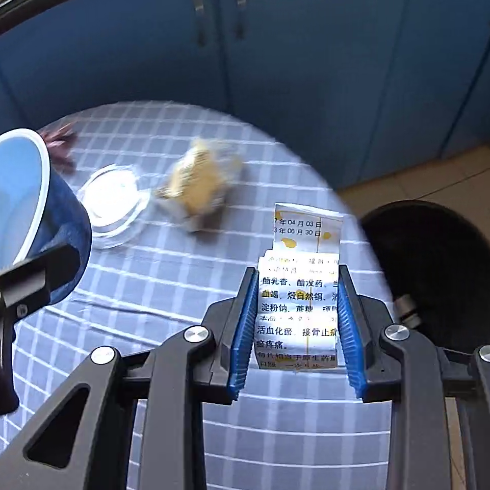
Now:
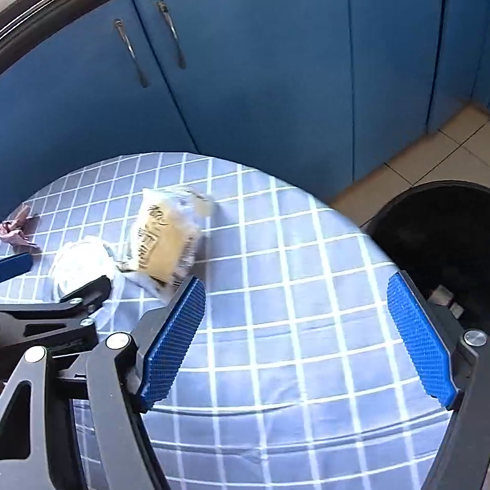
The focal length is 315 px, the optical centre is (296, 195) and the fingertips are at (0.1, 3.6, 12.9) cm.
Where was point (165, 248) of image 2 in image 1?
[201, 187]
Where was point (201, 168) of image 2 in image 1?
[240, 131]
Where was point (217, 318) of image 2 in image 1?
[228, 251]
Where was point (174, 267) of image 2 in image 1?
[204, 204]
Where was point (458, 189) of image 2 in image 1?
[450, 217]
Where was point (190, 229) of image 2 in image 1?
[223, 177]
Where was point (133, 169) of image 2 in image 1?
[177, 116]
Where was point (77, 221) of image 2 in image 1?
[117, 147]
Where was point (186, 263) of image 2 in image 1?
[213, 203]
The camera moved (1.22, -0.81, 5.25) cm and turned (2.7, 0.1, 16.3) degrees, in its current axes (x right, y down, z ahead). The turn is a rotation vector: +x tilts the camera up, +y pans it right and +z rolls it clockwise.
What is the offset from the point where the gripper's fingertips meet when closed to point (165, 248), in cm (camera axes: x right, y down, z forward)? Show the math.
In image 1: (201, 187)
Lens distortion: too large to triangulate
Depth by eye ≈ 18.8 cm
Right of the camera ≈ -8.4 cm
Down from the camera ≈ 3.4 cm
Offset = (right, down, depth) - fingertips = (-8.4, 3.4, 18.8) - (0.1, 3.6, 12.9) = (-8.5, -0.2, 5.9) cm
Between the fingers? no
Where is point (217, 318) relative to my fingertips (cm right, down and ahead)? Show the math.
In image 1: (228, 251)
Lens distortion: too large to triangulate
Depth by eye ≈ 18.7 cm
Right of the camera ≈ -5.1 cm
Down from the camera ≈ 7.9 cm
Offset = (right, down, depth) - fingertips = (-5.1, 7.9, 18.7) - (0.1, 3.6, 12.9) = (-5.2, 4.3, 5.8) cm
Between the fingers? no
